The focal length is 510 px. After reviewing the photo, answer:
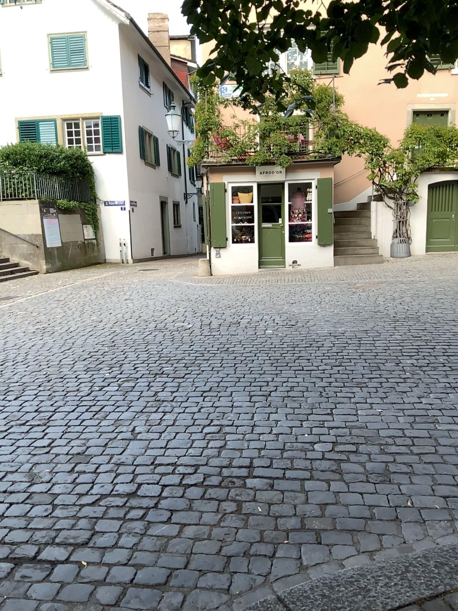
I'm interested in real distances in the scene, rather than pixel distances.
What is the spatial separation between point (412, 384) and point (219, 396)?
5.68ft

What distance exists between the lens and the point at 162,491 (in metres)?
2.99

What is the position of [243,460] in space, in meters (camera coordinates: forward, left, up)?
(3.34, -0.09, -1.03)

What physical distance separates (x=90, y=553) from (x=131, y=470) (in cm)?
81

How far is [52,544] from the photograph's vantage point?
8.36 ft

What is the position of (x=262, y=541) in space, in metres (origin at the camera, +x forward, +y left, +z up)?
(2.49, -0.16, -1.17)

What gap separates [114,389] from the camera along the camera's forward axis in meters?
4.79

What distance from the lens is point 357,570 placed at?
2141 mm

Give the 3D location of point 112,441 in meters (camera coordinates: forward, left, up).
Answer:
(3.69, 0.86, -1.00)

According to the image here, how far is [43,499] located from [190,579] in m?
1.18

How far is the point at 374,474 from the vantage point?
3.09 meters

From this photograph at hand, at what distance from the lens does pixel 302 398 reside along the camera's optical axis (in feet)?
14.3

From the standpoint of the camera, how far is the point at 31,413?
4289mm

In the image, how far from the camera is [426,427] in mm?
3695

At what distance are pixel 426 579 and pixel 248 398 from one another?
248 cm

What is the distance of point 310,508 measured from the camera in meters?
2.77
